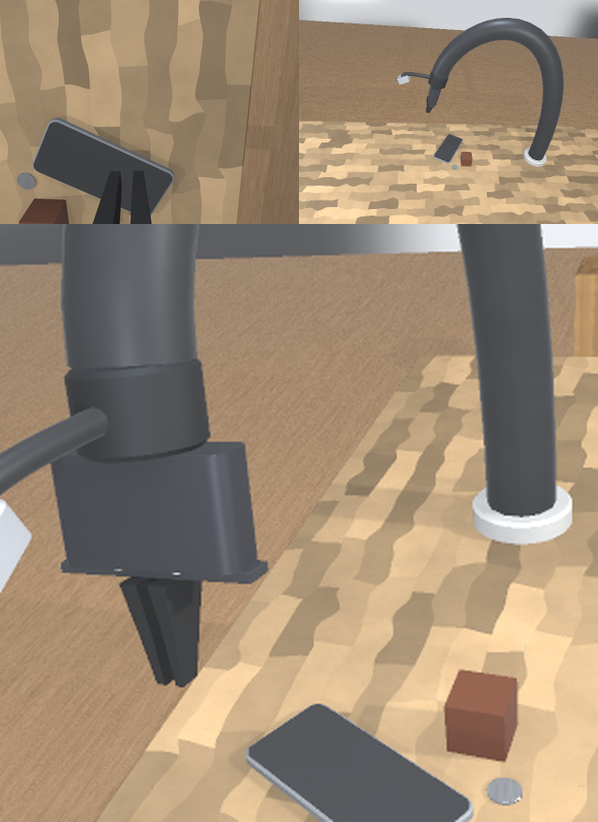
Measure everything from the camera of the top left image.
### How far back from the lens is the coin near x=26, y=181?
32.9 centimetres.

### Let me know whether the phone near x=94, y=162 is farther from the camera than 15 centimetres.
Yes.

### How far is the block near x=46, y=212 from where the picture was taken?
31.8 centimetres.

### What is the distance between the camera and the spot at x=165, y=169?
30.9 centimetres.

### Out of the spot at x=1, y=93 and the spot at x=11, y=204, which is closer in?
The spot at x=1, y=93.

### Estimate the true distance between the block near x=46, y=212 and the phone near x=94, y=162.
8.4 centimetres.

